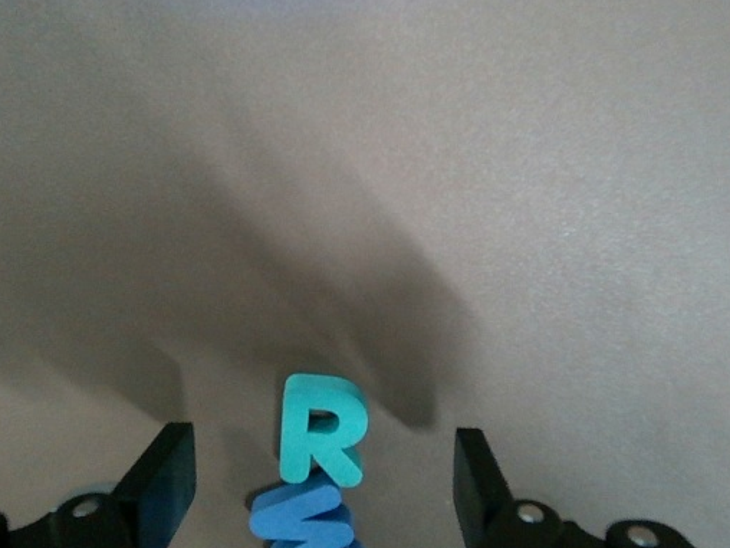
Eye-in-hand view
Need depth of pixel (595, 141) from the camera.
14.5 centimeters

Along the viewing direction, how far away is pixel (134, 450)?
17.6 centimeters

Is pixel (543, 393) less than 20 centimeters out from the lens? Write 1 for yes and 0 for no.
1

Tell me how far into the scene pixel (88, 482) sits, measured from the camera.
18.0 centimeters

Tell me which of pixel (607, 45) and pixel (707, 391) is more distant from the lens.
pixel (707, 391)

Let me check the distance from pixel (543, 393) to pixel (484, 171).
7.0 centimeters

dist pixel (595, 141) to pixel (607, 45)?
2.4 centimeters

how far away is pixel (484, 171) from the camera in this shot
14.7 centimeters

